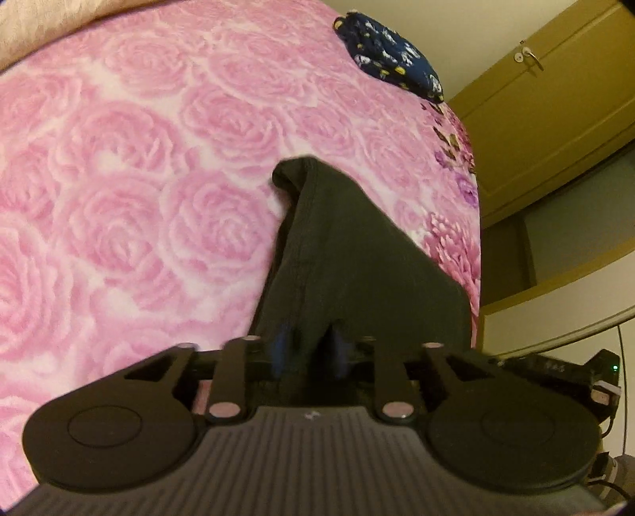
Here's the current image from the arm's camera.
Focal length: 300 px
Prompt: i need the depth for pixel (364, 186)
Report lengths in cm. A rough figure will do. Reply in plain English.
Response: Measured from the camera, pixel (364, 186) is 38 centimetres away.

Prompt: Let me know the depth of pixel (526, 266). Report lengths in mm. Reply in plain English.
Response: Pixel (526, 266) appears at a camera distance of 2436 millimetres.

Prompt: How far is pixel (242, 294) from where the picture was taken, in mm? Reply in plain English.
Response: From the lens, pixel (242, 294) is about 238 millimetres away.

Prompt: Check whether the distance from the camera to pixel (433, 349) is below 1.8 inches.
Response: no

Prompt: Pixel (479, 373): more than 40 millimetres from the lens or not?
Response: yes

